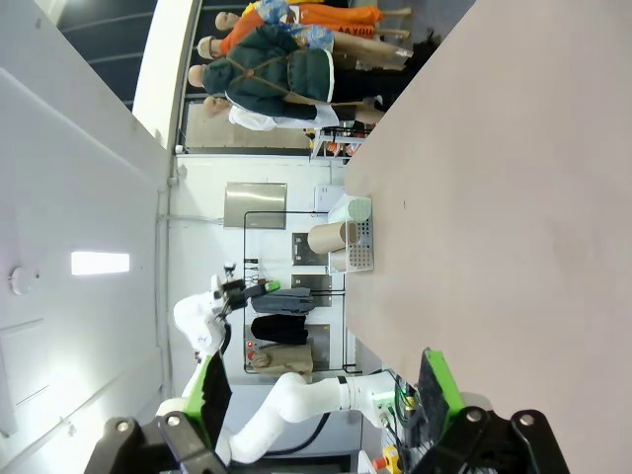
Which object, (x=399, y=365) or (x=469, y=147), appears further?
(x=399, y=365)

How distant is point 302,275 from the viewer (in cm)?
421.6

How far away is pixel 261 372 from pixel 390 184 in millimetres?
3741

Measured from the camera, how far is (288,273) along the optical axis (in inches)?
165.50

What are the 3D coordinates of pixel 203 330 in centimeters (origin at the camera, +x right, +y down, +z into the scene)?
(-34.4, 24.2, 103.3)

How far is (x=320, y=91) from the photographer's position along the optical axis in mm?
1909

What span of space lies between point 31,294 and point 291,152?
333.4 centimetres

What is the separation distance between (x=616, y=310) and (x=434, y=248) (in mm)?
368

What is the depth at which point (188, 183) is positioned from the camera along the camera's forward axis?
407.5cm

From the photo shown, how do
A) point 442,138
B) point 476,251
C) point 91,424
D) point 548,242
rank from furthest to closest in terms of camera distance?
point 91,424 → point 442,138 → point 476,251 → point 548,242

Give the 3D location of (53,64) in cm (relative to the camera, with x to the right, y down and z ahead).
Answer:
(-156.1, -109.9, 149.9)

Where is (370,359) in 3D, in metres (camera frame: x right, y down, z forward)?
(0.574, 1.183, 3.728)

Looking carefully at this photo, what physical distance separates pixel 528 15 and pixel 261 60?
1.91 m

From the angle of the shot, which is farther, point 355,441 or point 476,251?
point 355,441

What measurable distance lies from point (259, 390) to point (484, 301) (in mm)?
3878

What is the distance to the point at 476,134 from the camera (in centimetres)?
43.1

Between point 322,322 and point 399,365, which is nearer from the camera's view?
point 399,365

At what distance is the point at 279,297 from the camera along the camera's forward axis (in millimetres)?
4008

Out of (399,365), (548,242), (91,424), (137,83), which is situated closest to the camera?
(548,242)

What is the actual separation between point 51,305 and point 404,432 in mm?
2071

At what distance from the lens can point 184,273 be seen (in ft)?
13.21

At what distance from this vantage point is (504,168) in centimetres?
37.7

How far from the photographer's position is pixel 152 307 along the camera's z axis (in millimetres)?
3597
